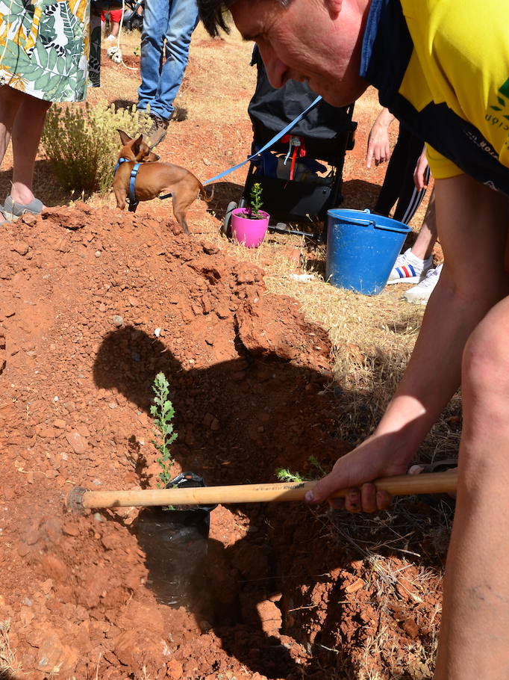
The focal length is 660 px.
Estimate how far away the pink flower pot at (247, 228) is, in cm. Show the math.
Opposite edges: (248, 208), (248, 248)
Physical size ≈ 29.8 cm
Size in the image = 248 - 208 = 40 px
Distance from the camera = focal length * physical size / size in the image = 660 * 29.8 / 40 = 491.7 cm
